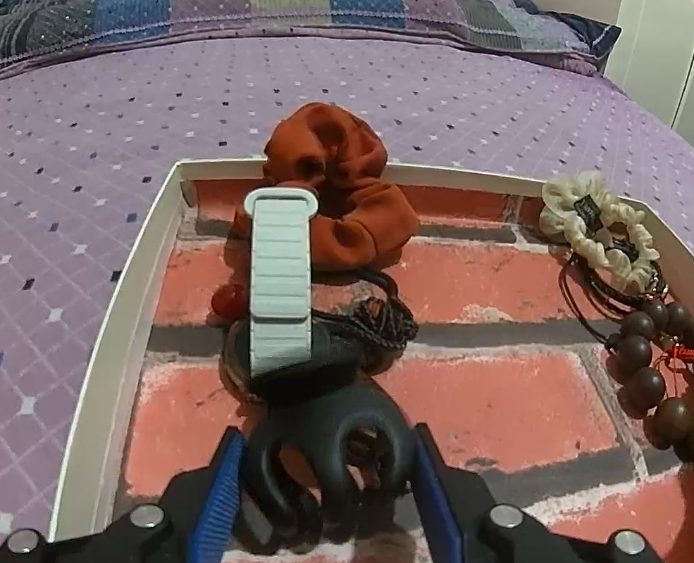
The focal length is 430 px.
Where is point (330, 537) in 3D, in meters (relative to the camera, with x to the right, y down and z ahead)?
(-0.004, 0.078, 0.116)

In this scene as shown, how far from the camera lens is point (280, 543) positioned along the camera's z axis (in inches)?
4.42

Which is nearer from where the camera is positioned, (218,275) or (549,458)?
(549,458)

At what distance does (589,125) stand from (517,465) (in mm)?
564

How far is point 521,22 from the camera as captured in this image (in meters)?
0.947

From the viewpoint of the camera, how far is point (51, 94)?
1.519 feet

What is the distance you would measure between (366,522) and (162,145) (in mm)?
304

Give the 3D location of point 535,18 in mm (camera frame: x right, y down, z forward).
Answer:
(546, -768, 1001)

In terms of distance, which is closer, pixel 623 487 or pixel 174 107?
pixel 623 487

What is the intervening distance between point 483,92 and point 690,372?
19.39 inches

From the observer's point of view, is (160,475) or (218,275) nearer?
(160,475)

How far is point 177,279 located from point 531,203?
218 mm

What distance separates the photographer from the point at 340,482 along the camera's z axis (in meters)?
0.098

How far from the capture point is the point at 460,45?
873 mm

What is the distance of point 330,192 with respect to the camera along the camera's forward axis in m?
0.216

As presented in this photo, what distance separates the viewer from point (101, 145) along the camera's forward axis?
31.2cm

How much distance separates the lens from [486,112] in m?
0.465

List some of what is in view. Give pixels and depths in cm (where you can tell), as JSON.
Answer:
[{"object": "rust scrunchie", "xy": [337, 188], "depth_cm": 21.6}, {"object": "white link watch band", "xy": [278, 280]}, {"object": "white-rimmed tray", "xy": [125, 280], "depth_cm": 14.9}, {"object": "patchwork pillow", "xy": [181, 21], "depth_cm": 70.6}]
